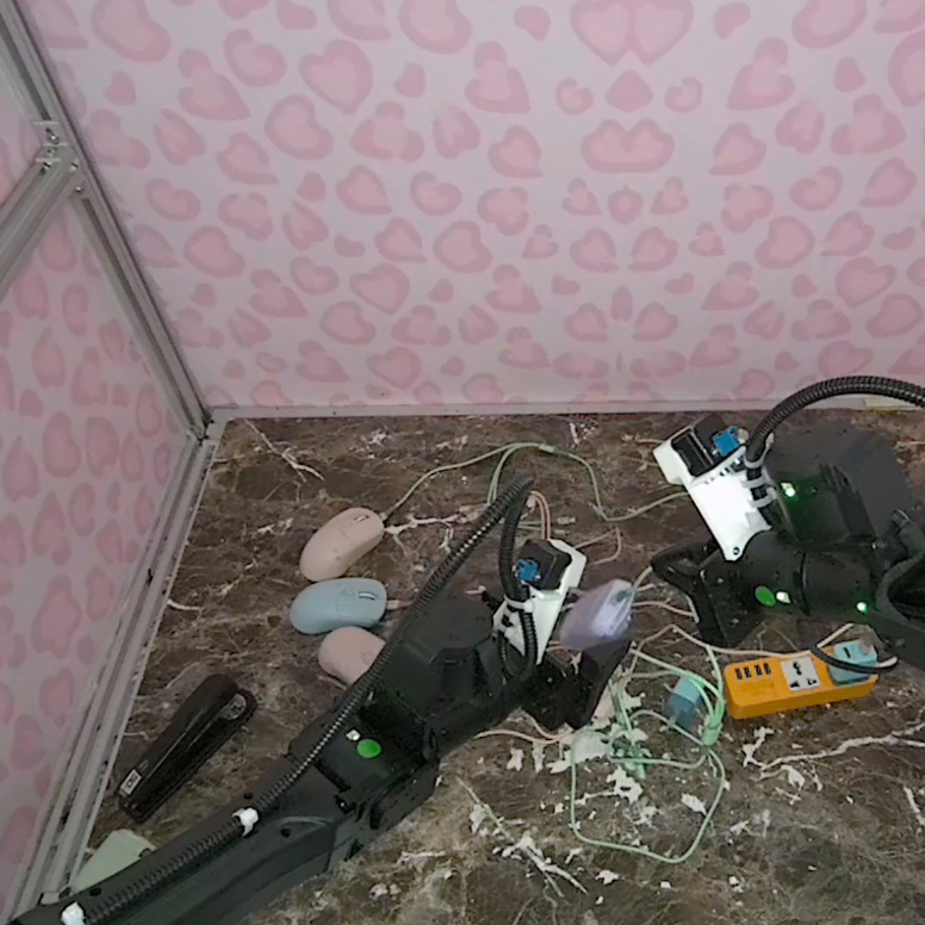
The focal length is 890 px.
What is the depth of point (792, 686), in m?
0.938
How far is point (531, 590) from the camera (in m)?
0.653
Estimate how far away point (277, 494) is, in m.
1.156
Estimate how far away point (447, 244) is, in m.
1.086
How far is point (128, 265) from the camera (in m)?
1.059
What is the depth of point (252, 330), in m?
1.176
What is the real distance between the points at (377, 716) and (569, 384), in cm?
70.3
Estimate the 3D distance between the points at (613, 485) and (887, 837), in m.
0.516
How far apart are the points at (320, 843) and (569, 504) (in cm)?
64.9
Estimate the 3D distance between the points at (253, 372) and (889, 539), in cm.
97.5
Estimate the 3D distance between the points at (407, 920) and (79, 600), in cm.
52.8
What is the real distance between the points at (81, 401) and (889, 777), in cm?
97.7
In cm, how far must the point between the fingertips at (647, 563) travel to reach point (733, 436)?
15.5
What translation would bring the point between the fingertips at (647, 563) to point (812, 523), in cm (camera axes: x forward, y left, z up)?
-17.3, -8.2, 3.8
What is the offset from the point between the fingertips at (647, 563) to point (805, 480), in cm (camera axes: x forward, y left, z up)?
-18.4, -7.5, 6.3
